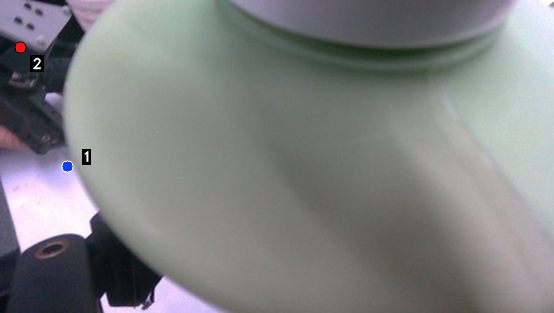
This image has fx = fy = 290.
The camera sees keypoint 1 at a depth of 29.2 cm.
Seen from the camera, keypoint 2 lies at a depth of 23.7 cm.
